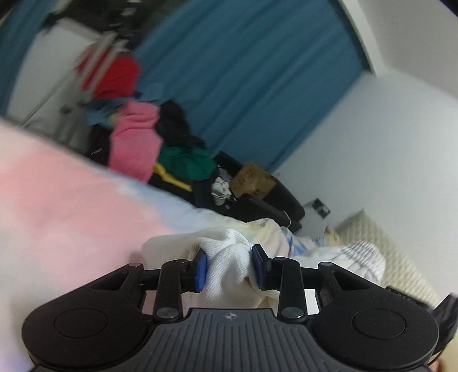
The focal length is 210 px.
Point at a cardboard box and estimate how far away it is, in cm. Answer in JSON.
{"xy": [252, 180], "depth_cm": 170.3}
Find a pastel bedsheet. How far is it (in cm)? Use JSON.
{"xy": [73, 221], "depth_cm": 31.3}
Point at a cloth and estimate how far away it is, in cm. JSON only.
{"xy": [136, 145], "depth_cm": 110.2}
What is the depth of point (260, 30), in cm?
129.6
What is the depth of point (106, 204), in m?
0.411
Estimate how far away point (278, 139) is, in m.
1.925
